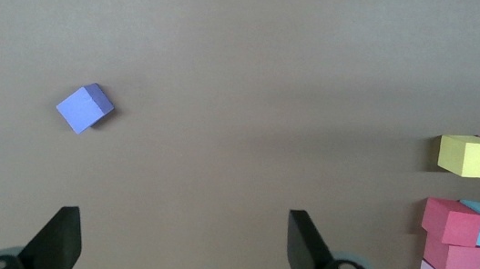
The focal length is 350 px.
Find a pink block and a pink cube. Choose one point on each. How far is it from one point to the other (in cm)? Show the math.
Pink block: pixel (447, 220), depth ≈ 60.3 cm
Pink cube: pixel (454, 261), depth ≈ 61.1 cm
Difference in the image plane ≈ 7.6 cm
Depth difference = 61.1 - 60.3 = 0.8 cm
Total distance = sqrt(difference in the image plane^2 + depth difference^2) = sqrt(7.6^2 + 0.8^2) = 7.6 cm
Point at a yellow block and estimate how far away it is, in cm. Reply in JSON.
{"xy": [468, 156], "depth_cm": 58.0}
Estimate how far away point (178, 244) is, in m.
0.675
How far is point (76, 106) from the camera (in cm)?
58.5
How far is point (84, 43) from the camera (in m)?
0.631
